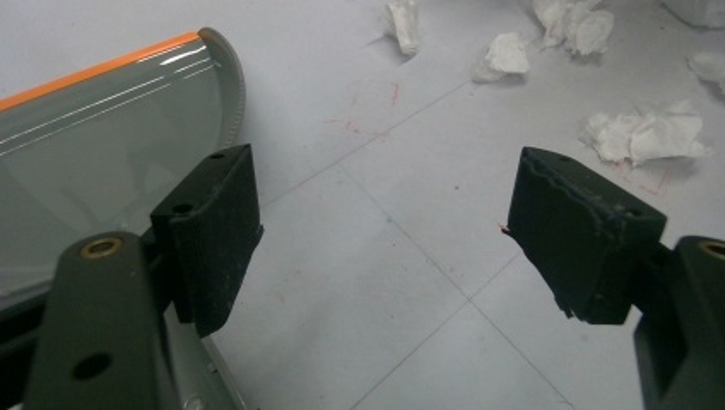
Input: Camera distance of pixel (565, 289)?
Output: Around 0.087 m.
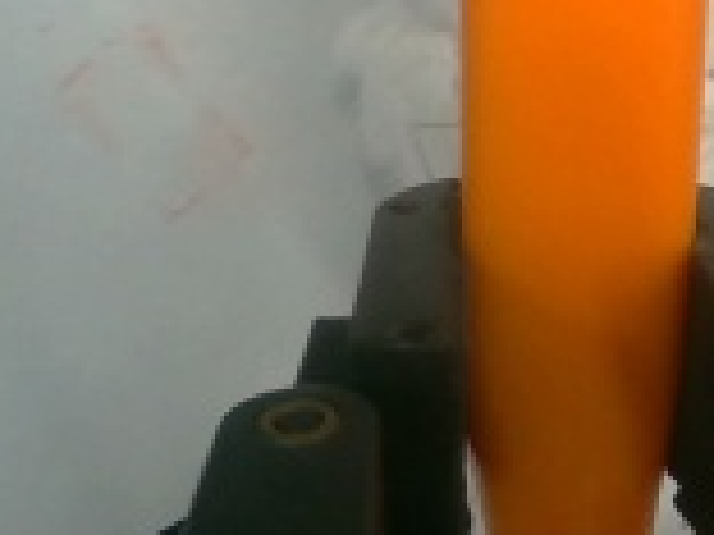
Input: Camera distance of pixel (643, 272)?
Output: Around 0.087 m.
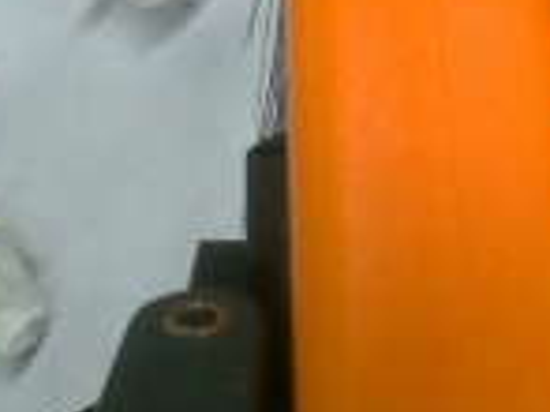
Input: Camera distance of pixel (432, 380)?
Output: Around 0.068 m.
